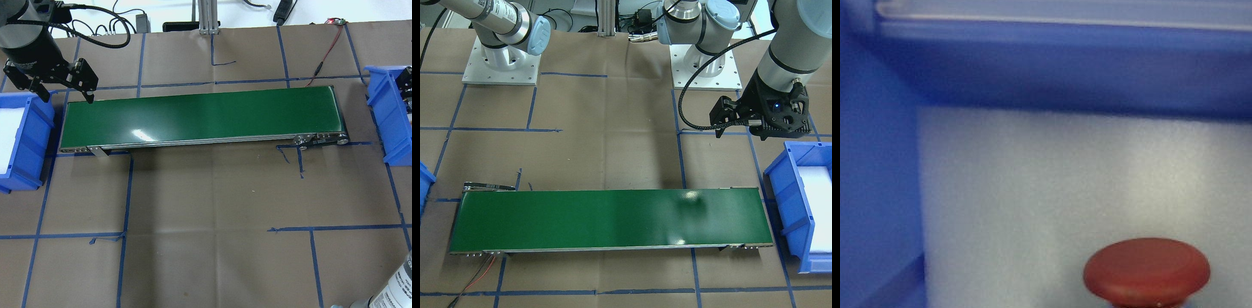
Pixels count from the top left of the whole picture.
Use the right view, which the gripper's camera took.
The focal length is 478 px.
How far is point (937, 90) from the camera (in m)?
0.152
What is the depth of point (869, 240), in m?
0.139
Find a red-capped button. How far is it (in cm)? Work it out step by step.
Location: (1147, 275)
Edges: (1082, 275), (1209, 275)
Apparent size = 1209 - 1082 = 127 px
True size ≈ 4.0 cm
Depth = focal length × true size / apparent size = 478 × 4.0 / 127 = 15.1 cm
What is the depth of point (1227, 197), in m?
0.163
